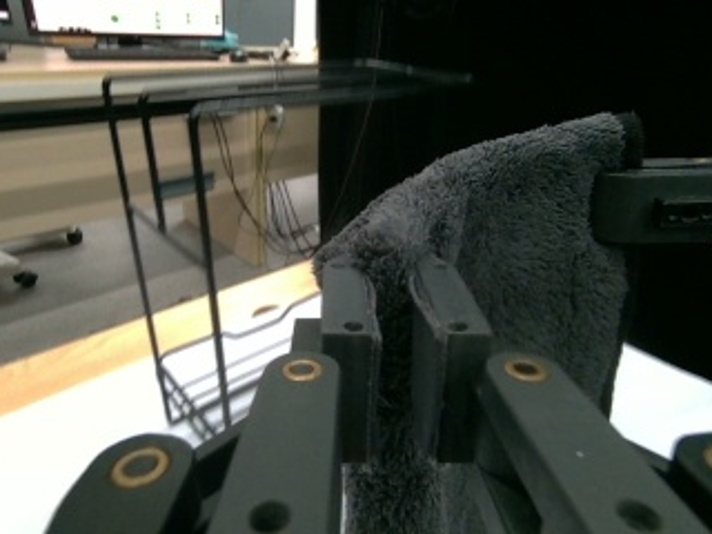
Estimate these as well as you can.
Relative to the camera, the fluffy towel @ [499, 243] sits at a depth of 16 centimetres.
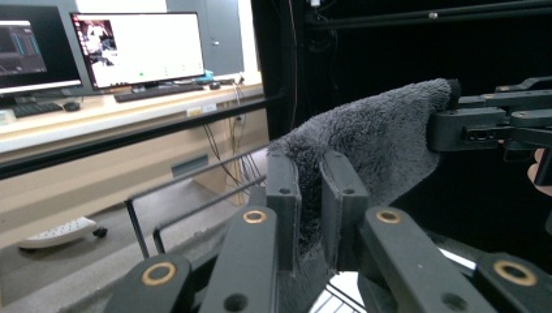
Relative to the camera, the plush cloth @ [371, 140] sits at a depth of 14 centimetres.
